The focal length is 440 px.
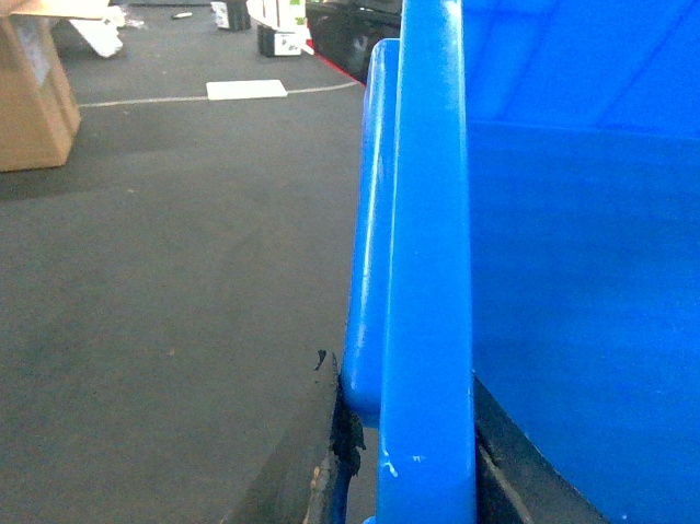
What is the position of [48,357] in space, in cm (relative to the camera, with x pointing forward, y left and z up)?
(48.7, 33.0, -10.5)

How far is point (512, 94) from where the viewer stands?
272 mm

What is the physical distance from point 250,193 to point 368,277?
0.77 metres

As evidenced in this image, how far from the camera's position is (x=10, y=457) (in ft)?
1.27

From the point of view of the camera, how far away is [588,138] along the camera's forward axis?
296 millimetres

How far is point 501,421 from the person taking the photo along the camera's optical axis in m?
0.08

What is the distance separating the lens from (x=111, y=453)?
1.286ft

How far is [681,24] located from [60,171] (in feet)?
3.17

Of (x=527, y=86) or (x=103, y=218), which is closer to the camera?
(x=527, y=86)

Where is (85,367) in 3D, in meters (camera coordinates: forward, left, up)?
(0.476, 0.284, -0.114)

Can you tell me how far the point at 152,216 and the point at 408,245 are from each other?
75.5 centimetres

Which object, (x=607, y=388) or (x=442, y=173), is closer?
(x=442, y=173)

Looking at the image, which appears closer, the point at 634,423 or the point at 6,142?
the point at 634,423

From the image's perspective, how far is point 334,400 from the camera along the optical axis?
0.287 ft

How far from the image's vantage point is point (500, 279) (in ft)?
0.84

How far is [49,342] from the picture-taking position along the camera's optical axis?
0.51 m

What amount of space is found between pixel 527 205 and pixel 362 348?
23.1 cm

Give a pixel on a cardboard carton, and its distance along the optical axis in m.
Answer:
(33,97), 0.798 m
